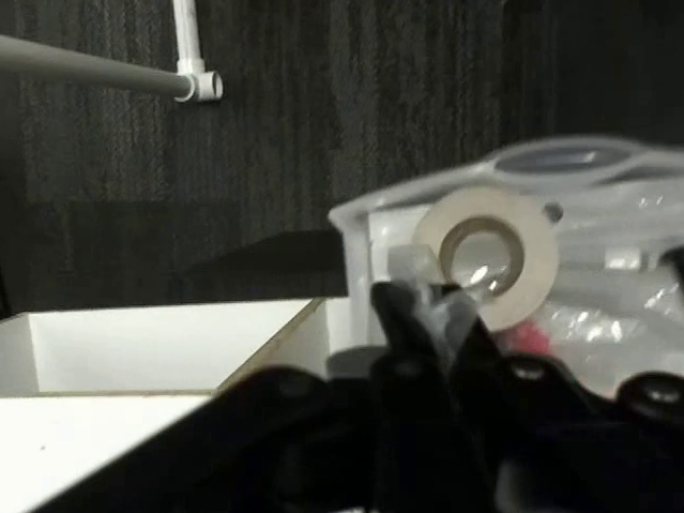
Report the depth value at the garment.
can't see any garment
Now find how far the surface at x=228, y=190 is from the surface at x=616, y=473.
113.4cm
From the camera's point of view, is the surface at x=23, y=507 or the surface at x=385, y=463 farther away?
the surface at x=23, y=507
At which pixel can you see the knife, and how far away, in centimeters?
no knife in this image
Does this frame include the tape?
yes
